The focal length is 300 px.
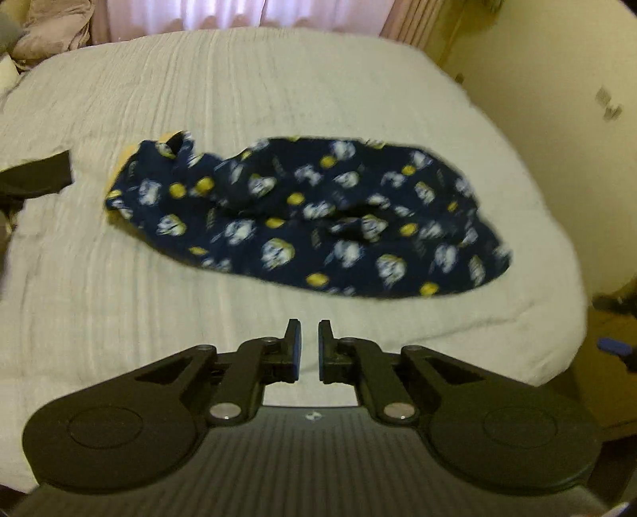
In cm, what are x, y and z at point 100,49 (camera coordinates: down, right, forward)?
(-89.0, -92.4, 77.8)

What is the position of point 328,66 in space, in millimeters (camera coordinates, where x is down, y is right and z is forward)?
(-664, 48, 887)

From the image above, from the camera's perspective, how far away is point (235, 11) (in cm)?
126.4

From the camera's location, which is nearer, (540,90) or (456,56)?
(540,90)

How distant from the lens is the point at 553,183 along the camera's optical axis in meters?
1.337

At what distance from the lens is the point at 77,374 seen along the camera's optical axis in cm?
29.9

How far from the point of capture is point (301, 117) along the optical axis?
0.697 m

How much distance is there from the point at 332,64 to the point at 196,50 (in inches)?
19.91

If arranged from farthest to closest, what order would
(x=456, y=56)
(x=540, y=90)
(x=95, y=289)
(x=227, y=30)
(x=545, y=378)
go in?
(x=456, y=56)
(x=540, y=90)
(x=227, y=30)
(x=545, y=378)
(x=95, y=289)

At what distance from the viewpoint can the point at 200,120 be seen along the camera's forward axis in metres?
0.629

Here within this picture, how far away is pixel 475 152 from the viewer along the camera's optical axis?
31.15 inches

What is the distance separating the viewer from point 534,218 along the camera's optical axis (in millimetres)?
708

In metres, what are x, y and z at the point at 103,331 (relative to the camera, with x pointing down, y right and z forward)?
(0.112, -0.312, 0.345)

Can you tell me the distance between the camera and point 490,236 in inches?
22.78

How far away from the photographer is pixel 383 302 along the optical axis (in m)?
0.464

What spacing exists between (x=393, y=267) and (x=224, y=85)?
0.689 m

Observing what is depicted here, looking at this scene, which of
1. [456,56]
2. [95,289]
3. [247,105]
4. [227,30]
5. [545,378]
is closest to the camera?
[95,289]

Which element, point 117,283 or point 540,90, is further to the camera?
point 540,90

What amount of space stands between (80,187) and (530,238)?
3.647 ft

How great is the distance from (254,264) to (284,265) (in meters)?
0.045

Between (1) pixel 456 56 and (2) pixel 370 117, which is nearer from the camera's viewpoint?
(2) pixel 370 117

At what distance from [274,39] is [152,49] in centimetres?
49.3

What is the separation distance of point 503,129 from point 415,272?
1824 millimetres
